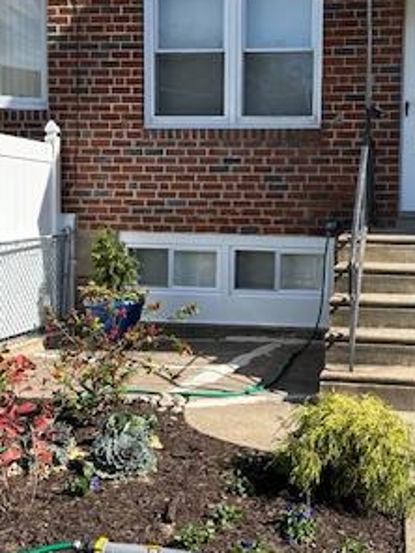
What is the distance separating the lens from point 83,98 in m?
9.26

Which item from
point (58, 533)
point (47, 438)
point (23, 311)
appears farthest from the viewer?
point (23, 311)

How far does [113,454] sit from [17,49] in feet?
20.7

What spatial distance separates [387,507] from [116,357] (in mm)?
1924

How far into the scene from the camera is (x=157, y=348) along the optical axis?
8.30 m

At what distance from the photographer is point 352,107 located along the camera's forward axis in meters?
8.52

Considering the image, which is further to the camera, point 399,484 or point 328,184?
point 328,184

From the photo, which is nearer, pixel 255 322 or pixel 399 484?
pixel 399 484

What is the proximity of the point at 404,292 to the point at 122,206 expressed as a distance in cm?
359

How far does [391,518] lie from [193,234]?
5.37 metres

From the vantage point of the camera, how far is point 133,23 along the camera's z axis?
908 centimetres

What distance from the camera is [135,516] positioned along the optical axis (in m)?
3.89

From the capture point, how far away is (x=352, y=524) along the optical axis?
153 inches

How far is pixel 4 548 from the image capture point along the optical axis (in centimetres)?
362

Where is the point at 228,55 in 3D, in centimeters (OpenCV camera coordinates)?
(22, -229, 889)

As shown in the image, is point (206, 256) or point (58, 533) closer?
point (58, 533)

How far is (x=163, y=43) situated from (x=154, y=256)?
2.25 m

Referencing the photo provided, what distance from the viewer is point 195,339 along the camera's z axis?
8.62 metres

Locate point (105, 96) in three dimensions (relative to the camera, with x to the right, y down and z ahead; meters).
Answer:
(-1.06, -1.90, 9.19)

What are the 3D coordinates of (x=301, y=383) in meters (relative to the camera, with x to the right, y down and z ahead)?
(0.73, 0.83, 6.70)

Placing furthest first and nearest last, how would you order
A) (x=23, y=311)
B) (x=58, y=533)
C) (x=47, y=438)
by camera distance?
1. (x=23, y=311)
2. (x=47, y=438)
3. (x=58, y=533)

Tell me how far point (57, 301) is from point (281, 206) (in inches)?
98.0

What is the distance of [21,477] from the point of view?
14.2 feet
